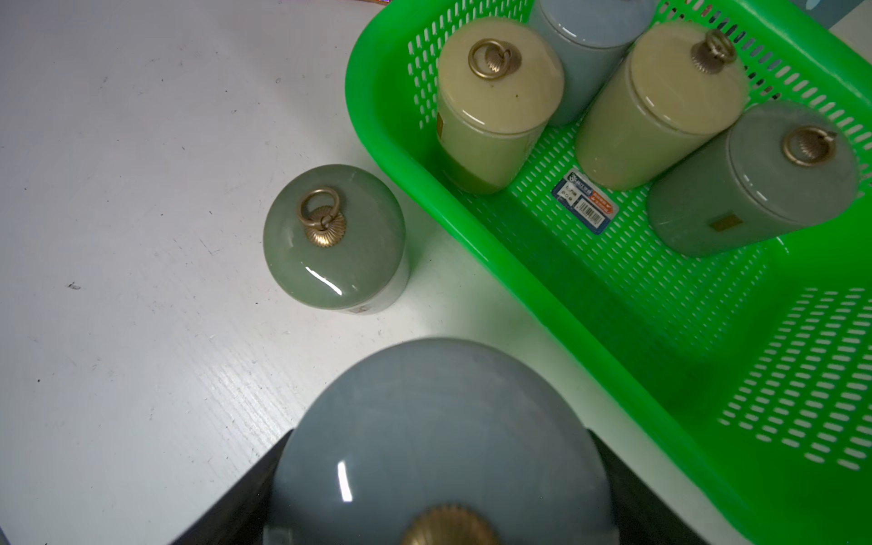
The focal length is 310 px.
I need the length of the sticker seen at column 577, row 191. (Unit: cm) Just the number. 5.6
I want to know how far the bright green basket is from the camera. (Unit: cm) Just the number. 25.4
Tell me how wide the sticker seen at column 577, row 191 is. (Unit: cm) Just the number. 3.4
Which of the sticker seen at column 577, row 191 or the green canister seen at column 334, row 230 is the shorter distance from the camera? green canister
